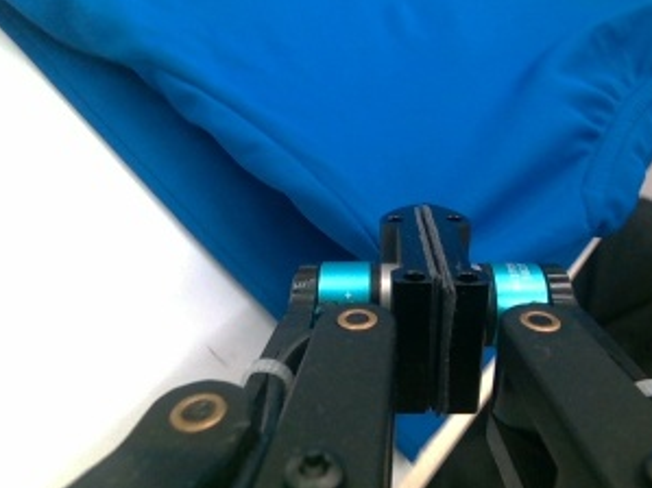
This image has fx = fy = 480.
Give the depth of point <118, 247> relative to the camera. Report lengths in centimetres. ~14.8 cm
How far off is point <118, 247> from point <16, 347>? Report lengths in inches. ~1.4 in
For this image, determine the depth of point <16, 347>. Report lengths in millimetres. ~133 mm
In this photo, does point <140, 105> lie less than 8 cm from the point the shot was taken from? no
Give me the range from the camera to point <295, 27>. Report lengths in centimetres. ~18.0 cm
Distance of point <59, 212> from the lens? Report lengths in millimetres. ~149 mm
